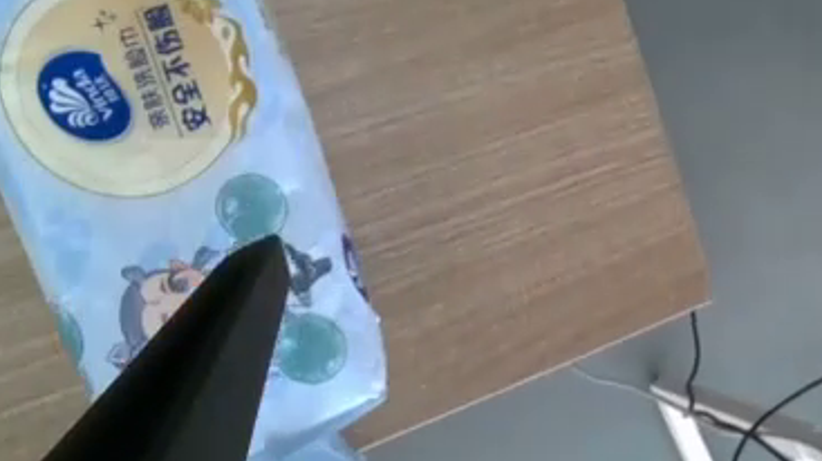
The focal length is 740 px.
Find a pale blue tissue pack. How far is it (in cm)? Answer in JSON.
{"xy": [115, 61], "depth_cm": 18.6}
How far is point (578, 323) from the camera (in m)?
0.337
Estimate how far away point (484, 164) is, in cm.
32.2
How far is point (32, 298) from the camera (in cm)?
27.4
